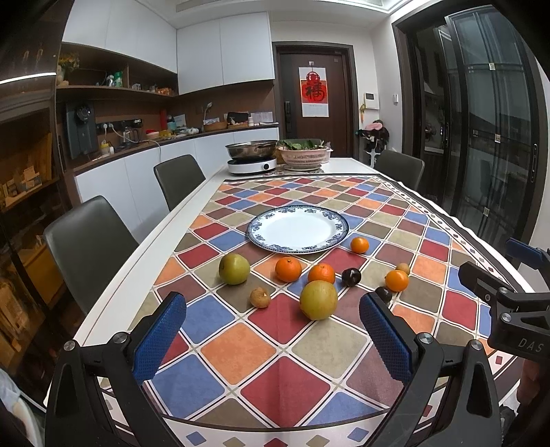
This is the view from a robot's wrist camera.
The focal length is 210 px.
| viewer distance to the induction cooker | 37 inches |
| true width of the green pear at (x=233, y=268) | 2 inches |
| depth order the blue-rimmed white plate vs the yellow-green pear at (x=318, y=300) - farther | The blue-rimmed white plate |
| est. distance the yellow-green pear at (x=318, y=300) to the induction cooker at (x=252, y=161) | 33 inches |
